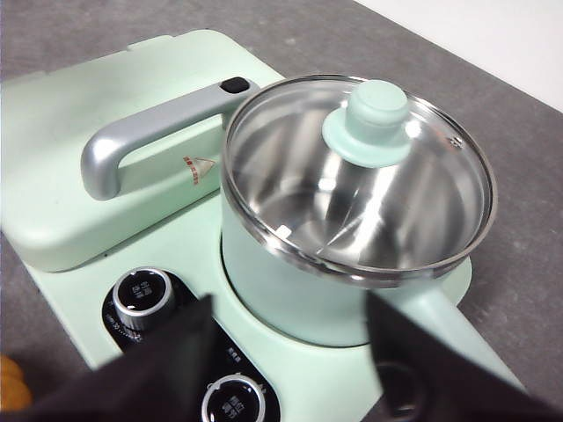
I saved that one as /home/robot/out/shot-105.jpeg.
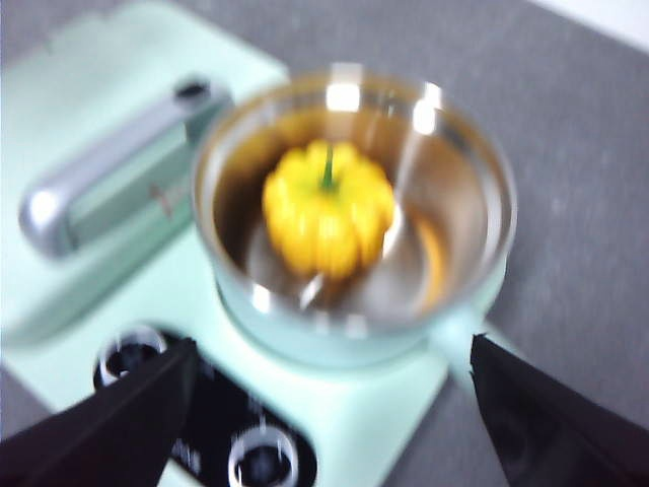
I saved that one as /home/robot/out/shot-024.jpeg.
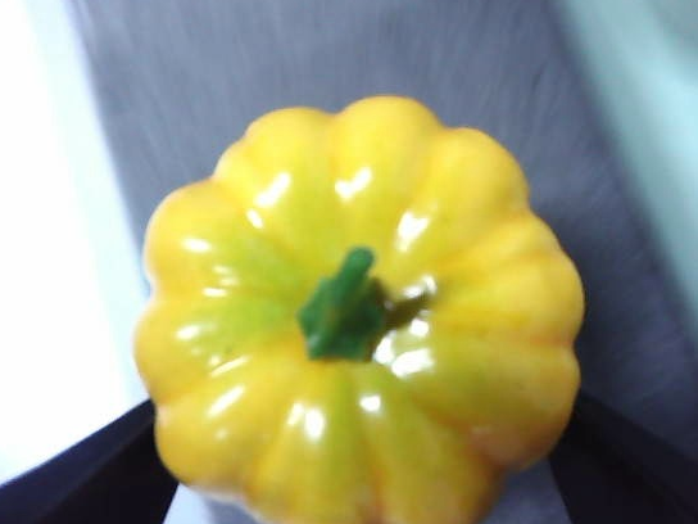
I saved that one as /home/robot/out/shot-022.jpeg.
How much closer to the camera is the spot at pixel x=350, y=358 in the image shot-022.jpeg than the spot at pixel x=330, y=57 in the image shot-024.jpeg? 38.8 cm
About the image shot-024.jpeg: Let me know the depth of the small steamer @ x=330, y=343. 20.3 cm
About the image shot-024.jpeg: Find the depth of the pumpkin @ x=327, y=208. 25.4 cm
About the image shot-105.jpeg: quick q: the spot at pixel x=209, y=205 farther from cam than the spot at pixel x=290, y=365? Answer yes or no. Yes
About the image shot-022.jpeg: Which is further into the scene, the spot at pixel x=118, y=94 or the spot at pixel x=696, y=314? The spot at pixel x=118, y=94
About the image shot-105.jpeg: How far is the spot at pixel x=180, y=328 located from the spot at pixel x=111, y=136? 18.3 cm
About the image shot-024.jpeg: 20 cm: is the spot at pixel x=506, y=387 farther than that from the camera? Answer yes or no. No
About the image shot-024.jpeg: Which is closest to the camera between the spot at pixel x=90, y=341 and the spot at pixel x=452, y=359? The spot at pixel x=452, y=359
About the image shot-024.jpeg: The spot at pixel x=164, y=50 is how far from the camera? 32.2 cm
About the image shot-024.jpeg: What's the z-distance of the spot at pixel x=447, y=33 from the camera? 51.2 cm
